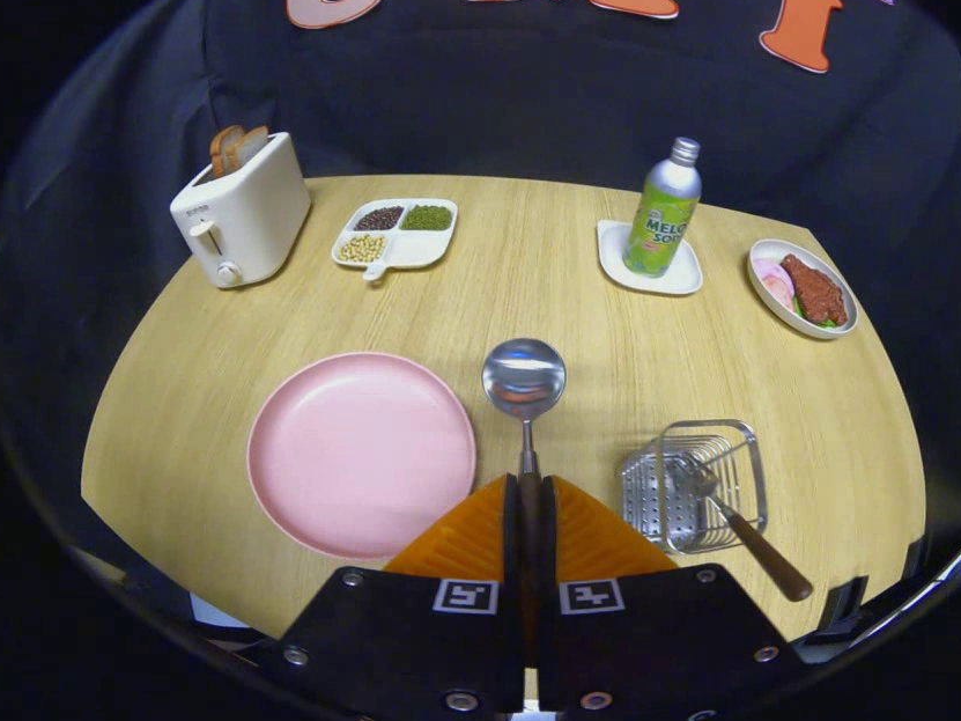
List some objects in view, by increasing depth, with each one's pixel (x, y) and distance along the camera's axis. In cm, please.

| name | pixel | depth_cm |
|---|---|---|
| metal wire basket | [649, 523] | 25.0 |
| pink round plate | [354, 456] | 28.2 |
| white toaster | [241, 226] | 33.9 |
| bread slice | [256, 139] | 34.8 |
| green soda bottle | [671, 195] | 35.6 |
| brown meat | [821, 300] | 41.4 |
| white divided tray | [403, 249] | 45.2 |

